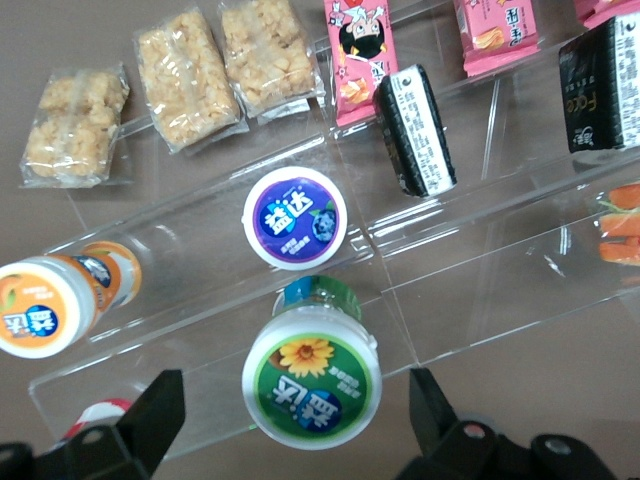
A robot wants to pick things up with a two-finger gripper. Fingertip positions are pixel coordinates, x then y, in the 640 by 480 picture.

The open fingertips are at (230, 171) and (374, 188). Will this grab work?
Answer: Yes

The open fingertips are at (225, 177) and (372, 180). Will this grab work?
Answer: Yes

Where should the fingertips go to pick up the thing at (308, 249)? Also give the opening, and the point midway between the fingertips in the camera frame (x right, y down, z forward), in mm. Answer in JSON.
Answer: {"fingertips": [[236, 187], [363, 193]], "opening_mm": 75, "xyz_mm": [-14, -30, 228]}

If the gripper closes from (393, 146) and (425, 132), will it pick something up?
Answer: No

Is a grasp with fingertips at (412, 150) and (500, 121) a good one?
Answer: No

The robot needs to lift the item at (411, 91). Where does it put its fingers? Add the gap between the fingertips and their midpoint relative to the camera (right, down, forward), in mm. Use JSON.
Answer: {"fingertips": [[371, 153], [447, 125]], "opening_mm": 53, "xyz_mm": [55, -66, 251]}

